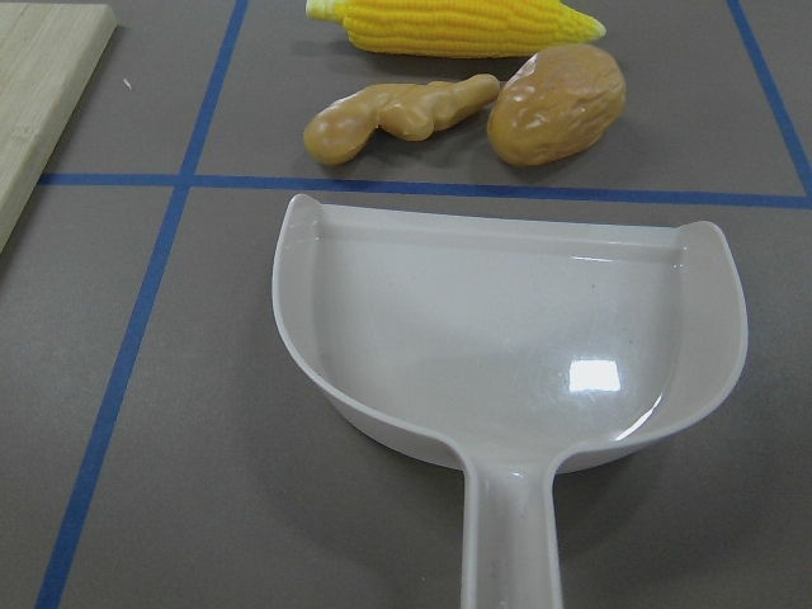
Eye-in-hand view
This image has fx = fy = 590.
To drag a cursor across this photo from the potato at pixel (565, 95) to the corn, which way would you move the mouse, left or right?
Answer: Left
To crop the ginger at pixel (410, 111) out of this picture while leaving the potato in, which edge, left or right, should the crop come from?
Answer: Left
